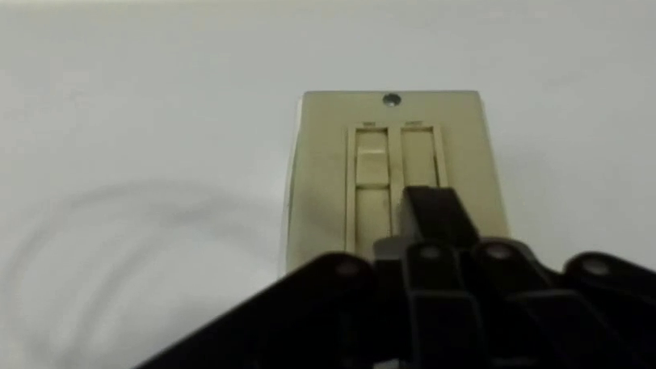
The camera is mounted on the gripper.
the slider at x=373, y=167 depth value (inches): 7.5
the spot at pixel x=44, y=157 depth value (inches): 10.6
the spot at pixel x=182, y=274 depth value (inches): 8.9
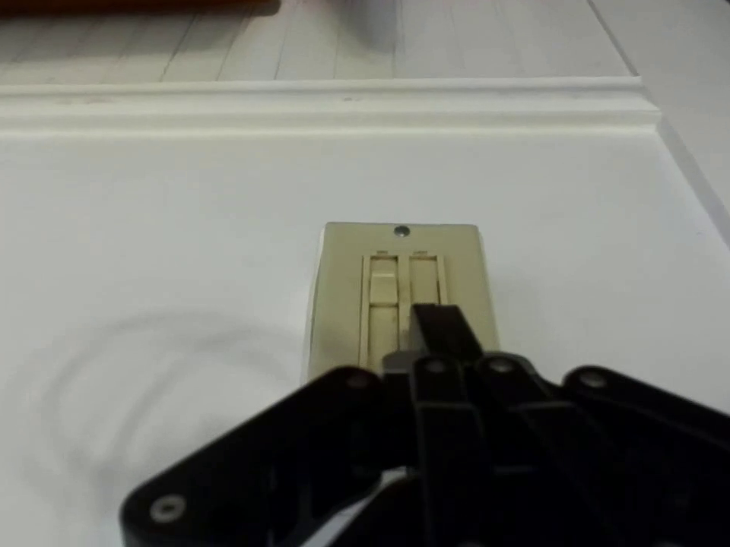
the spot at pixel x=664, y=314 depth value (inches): 10.4
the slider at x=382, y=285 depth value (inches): 8.3
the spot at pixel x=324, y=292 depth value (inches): 8.4
